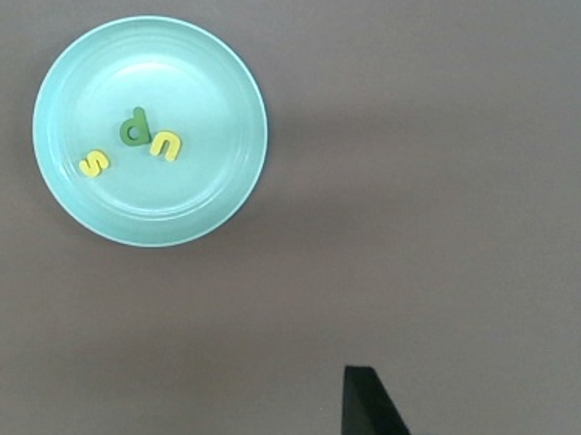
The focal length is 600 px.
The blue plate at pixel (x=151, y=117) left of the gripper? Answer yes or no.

yes

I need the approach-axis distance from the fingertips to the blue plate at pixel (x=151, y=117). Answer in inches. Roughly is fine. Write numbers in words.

fifteen inches

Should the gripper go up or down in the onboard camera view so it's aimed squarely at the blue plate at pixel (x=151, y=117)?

up

